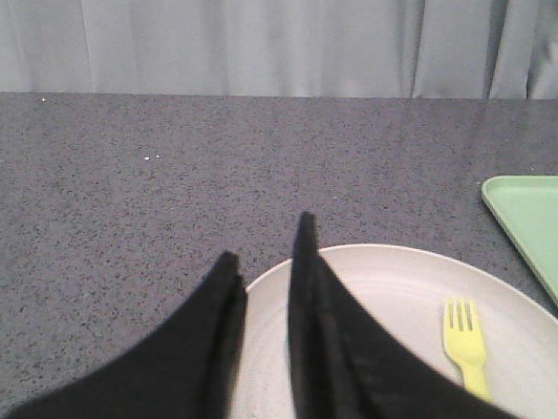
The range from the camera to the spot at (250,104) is 68.5 centimetres.
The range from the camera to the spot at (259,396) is 31.6 centimetres.
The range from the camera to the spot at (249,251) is 42.9 centimetres.
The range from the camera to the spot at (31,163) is 53.8 centimetres.
